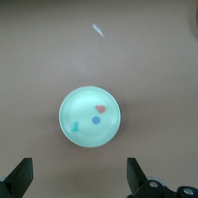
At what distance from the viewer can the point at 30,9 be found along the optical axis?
1.612 feet

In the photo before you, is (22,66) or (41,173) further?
(41,173)

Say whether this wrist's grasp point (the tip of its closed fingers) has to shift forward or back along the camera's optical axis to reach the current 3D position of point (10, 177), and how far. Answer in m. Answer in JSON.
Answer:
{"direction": "back", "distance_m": 0.051}

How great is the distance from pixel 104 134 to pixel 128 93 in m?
0.16

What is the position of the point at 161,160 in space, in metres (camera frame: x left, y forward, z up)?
(-0.220, 0.569, -0.217)

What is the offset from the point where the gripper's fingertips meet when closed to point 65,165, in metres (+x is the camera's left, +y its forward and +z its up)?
(0.098, 0.391, -0.170)

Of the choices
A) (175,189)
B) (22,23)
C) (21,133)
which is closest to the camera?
(22,23)

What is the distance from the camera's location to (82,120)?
0.54 metres

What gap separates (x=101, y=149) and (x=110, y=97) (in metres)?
0.19

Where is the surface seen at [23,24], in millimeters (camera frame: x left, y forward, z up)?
(241, 495, 237)

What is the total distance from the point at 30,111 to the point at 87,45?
0.945 ft

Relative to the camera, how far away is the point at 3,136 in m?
0.53

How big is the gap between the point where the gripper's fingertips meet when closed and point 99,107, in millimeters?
372

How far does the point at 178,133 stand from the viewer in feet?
1.84

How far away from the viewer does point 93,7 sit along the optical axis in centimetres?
50.1

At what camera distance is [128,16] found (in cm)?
51.0

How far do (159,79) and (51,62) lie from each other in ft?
1.18

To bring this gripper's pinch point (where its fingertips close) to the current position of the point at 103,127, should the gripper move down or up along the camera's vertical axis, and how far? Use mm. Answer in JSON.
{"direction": "down", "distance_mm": 34}

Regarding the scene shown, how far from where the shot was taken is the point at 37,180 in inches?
21.85

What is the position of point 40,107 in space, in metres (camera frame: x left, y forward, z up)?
(0.197, 0.527, -0.030)

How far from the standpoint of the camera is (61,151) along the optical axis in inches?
21.57

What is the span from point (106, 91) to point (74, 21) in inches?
9.66

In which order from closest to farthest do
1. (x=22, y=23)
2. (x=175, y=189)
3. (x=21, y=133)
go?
(x=22, y=23) → (x=21, y=133) → (x=175, y=189)

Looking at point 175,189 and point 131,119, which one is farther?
point 175,189

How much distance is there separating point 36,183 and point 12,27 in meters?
0.54

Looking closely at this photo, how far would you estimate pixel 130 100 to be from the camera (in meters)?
0.54

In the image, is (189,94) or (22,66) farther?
(189,94)
